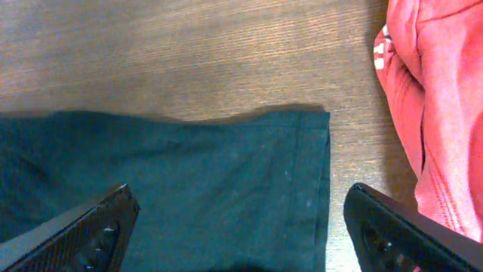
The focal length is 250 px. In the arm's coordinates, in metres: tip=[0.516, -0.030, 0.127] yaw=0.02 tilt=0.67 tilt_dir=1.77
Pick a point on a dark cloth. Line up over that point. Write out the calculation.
Dark cloth: pixel (227, 181)
Where the gripper would land: (259, 206)
Offset right in the picture ≈ -0.030 m
Offset up in the picture ≈ 0.023 m
Picture right, in the arm's axes = (cos(yaw), sin(yaw)) = (cos(0.02), sin(0.02)) = (1.000, 0.020)
Picture up, in the arm's axes = (-sin(yaw), cos(yaw)) = (-0.020, 1.000)
Move = offset right * picture right + offset up * picture up = -0.030 * (1.000, 0.020) + 0.023 * (-0.020, 1.000) = (-0.030, 0.022) m
New position = tip + move = (0.516, -0.030) + (-0.030, 0.022) = (0.486, -0.008) m
Length of the move = sqrt((-0.030)^2 + 0.022^2) = 0.037 m
Lined up before the move (within 0.02 m)? 0.037 >= 0.02, so no
